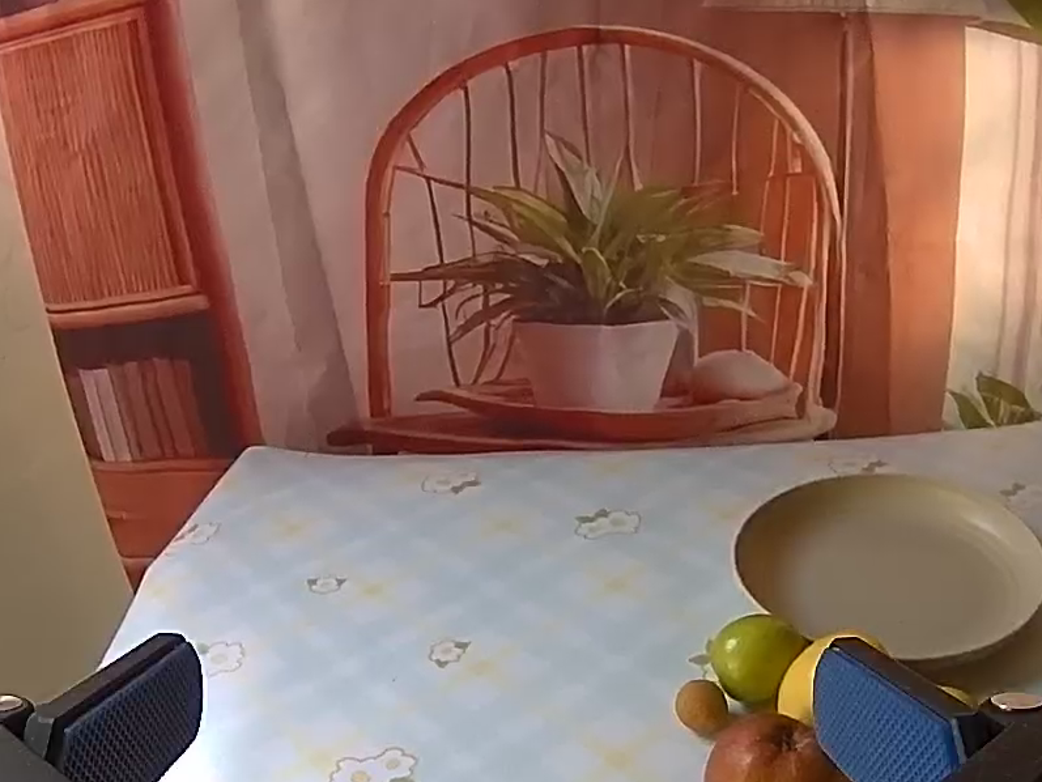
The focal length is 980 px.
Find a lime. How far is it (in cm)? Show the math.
Pixel: (752, 653)
Opposite edges: (726, 694), (773, 616)
Size in the image = √((773 - 726)² + (694 - 616)²) = 91 px
True size ≈ 4.6 cm
Distance from the camera = focal length × true size / size in the image = 980 × 4.6 / 91 = 49.5 cm
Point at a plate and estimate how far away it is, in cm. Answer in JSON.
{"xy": [918, 565], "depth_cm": 56.9}
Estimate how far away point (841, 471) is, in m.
0.693
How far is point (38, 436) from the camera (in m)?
1.075
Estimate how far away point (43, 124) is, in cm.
78.2
